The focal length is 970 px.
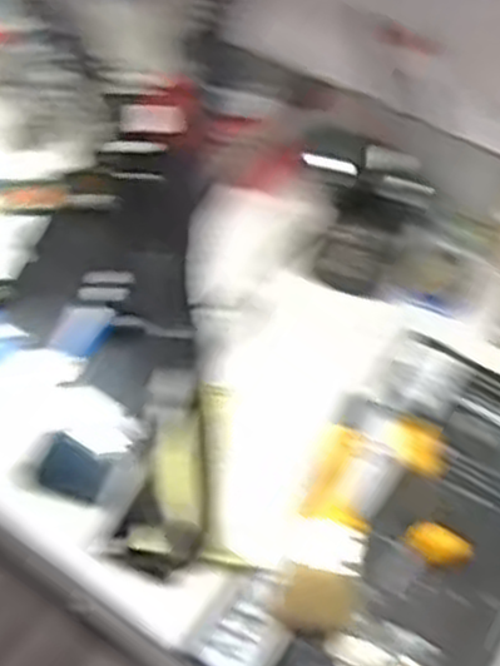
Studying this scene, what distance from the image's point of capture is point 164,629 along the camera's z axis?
75.6 cm

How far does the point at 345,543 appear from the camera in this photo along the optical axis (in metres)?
0.774

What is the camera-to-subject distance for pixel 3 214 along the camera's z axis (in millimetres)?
989

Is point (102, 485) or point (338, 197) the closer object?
point (102, 485)

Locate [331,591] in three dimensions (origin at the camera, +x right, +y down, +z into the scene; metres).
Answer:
(0.062, 0.190, 0.758)

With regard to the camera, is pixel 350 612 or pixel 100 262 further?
pixel 100 262

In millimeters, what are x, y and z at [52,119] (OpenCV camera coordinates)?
(-221, -239, 1084)

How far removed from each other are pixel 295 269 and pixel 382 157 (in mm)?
164

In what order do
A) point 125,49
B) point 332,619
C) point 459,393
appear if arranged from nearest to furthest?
point 125,49 < point 332,619 < point 459,393

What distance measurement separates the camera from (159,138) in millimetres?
1037

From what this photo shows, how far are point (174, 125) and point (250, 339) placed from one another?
0.278 meters

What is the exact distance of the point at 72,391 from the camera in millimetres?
877

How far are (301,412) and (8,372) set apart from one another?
266 millimetres

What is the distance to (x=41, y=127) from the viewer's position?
1079 millimetres

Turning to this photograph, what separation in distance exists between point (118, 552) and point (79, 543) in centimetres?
3.1

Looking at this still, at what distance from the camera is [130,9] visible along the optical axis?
506mm

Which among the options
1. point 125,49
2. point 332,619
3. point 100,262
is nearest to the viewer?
point 125,49

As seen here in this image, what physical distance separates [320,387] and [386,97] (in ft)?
1.460

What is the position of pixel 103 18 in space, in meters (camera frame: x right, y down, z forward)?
(-0.079, -0.170, 0.514)

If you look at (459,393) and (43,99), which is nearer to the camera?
(459,393)

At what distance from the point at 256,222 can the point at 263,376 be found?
0.497 ft

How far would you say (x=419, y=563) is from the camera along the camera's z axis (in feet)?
2.481

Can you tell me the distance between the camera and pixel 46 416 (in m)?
0.863
